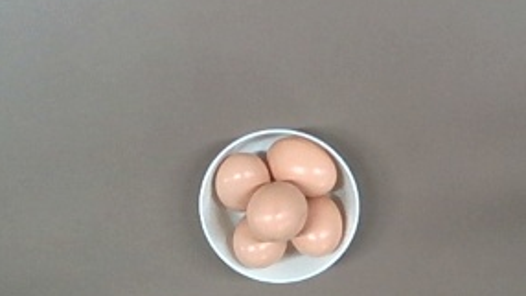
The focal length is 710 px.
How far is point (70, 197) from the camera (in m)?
0.575
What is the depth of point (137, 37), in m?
0.555
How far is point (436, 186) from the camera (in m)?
0.575
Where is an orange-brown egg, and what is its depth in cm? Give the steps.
Position in the image: (322, 232)
Endpoints: (310, 255), (332, 198)
Size in pixels = √((332 − 310)² + (255 − 198)²) = 61 px
Physical size ≈ 4.4 cm
Depth = focal length × physical size / size in pixels = 710 × 4.4 / 61 = 51.2 cm
